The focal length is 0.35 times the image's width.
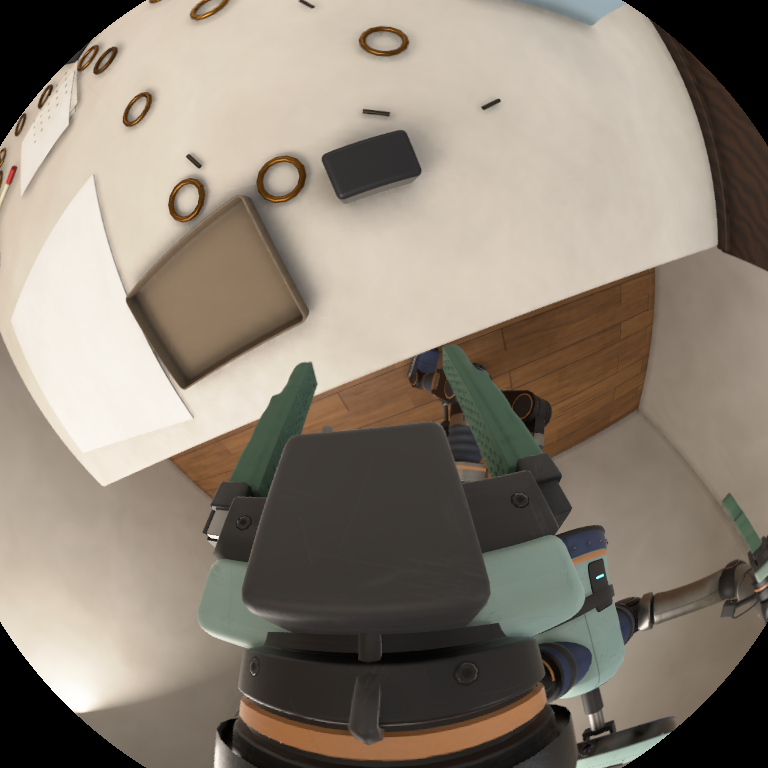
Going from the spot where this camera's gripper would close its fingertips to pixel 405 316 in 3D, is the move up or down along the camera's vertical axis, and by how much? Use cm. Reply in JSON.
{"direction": "up", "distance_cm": 6.7}

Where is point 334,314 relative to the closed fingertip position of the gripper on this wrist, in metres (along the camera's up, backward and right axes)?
(0.068, -0.133, -0.053)

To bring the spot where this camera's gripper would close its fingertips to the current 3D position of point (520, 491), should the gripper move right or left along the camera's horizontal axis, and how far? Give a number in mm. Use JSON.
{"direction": "right", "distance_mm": 36}

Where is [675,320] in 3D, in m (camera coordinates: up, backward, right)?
(0.373, -0.903, 1.714)

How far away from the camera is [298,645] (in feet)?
0.088

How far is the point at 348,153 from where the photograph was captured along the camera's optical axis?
172 millimetres

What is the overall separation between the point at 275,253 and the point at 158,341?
0.712 feet

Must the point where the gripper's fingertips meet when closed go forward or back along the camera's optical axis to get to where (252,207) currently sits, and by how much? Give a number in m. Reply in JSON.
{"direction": "forward", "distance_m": 0.048}

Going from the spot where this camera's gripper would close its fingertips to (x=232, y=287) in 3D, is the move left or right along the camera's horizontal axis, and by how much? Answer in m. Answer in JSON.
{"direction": "left", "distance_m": 0.172}

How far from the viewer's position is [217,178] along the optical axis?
20.0 cm

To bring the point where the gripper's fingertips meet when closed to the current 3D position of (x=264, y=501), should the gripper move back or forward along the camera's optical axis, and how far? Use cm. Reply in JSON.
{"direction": "back", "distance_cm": 10.6}

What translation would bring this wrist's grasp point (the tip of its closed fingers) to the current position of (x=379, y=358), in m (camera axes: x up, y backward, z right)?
(0.020, -0.167, -0.002)

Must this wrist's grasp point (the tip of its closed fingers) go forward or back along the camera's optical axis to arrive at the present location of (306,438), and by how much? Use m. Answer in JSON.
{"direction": "back", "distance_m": 0.119}

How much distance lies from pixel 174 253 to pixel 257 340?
0.159 meters

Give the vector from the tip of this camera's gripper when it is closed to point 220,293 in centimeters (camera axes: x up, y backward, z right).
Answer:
(9.6, -10.2, -19.0)

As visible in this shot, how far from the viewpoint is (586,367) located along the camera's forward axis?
1256 millimetres

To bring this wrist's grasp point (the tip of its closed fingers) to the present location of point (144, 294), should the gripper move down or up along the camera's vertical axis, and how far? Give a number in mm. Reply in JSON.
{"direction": "up", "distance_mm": 109}

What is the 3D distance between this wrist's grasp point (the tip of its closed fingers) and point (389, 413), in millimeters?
1160

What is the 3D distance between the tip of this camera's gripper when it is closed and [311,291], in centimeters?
16.7

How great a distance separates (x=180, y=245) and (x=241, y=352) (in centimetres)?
15.4
